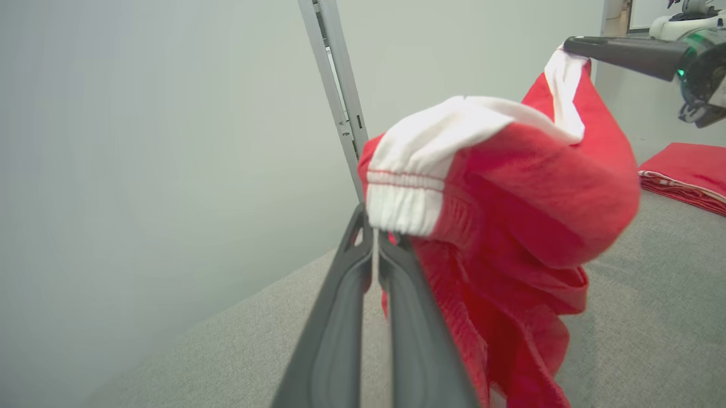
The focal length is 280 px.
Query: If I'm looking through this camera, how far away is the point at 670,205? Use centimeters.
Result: The point at 670,205 lies at roughly 37.7 cm from the camera.
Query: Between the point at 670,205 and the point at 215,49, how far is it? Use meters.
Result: Taking depth into account, the point at 215,49 and the point at 670,205 are 0.798 m apart.
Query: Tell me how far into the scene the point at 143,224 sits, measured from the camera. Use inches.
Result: From where the picture was taken, the point at 143,224 is about 22.2 in away.
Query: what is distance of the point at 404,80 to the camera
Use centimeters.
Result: From the lens, the point at 404,80 is about 72.6 cm away.
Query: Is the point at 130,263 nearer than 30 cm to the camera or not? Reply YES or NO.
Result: NO
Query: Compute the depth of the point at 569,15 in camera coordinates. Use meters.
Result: Seen from the camera, the point at 569,15 lies at a depth of 0.859 m.
